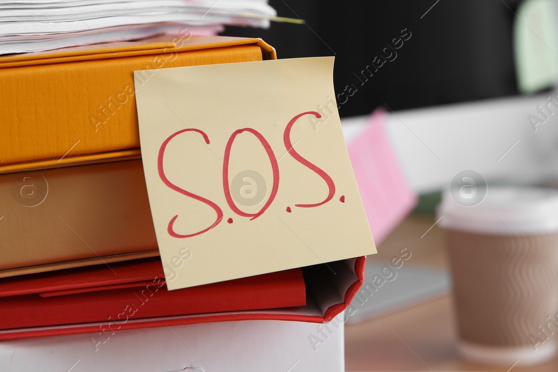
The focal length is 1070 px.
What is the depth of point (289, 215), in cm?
43.2
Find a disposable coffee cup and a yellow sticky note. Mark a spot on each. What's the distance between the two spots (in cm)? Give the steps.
Disposable coffee cup: pixel (507, 273), depth ≈ 59.8 cm
Yellow sticky note: pixel (247, 170), depth ≈ 43.5 cm
Gap across the image ≈ 14.7 cm
Depth gap = 59.8 - 43.5 = 16.3 cm
Total distance = sqrt(gap across the image^2 + depth gap^2) = sqrt(14.7^2 + 16.3^2) = 21.9 cm
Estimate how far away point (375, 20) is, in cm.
65.8
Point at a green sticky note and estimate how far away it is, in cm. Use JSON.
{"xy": [537, 43], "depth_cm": 77.9}
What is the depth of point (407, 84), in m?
0.67
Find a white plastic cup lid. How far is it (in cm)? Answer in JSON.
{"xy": [509, 211], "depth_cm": 60.1}
